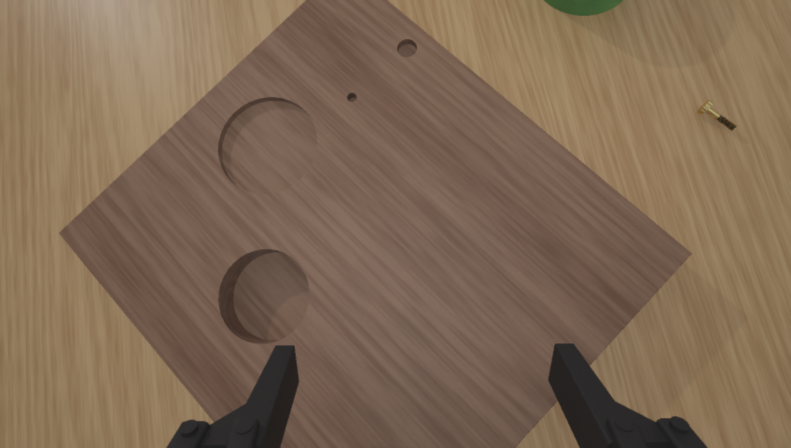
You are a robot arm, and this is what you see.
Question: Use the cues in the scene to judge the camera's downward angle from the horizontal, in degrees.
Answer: approximately 79°

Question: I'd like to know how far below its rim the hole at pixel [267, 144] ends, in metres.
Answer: approximately 0.004 m

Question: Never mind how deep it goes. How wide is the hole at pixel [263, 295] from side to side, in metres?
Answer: approximately 0.041 m

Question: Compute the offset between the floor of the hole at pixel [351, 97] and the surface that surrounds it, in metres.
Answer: approximately 0.005 m

